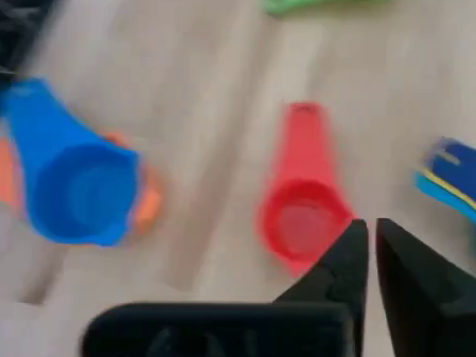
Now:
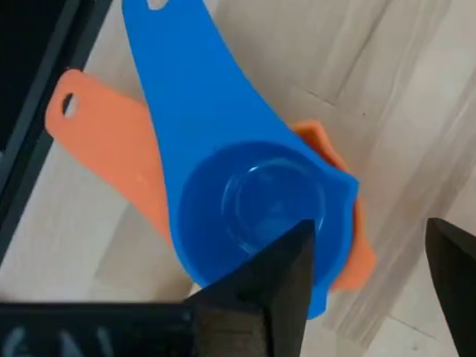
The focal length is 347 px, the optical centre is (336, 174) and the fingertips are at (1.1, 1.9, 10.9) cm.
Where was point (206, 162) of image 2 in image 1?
[49, 161]
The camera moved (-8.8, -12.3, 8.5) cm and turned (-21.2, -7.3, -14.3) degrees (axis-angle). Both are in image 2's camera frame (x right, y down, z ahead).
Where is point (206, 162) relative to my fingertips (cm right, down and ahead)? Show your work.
In image 1: (49, 161)
Lens distortion: small
With the camera's turn undone = (49, 161) rotated by (21.2, 7.3, 14.3) degrees = (116, -37)
Shift in y = -37 − 162 = -199 px
Pixels from centre = -37 − 174 = -211 px
Depth = (focal length × move down − pixels from centre × move ahead) / shift = (347 × (-12.3) − (-211) × 8.5) / (-199) = (-4268.1 − (-1793.5)) / (-199) = -2474.6 / (-199) = 12.4 cm
Right of the camera = (x − centre x) × depth / focal length = (206 − 336) × 12.4 / 347 = -4.6 cm
Down from the camera = (y − centre y) × depth / focal length = (162 − 174) × 12.4 / 347 = -0.4 cm
From the fingertips = (right, down, depth) − fingertips = (-4.6, -0.4, 12.4) − (1.1, 1.9, 10.9) = (-5.7, -2.3, 1.5) cm
Between the fingers? no
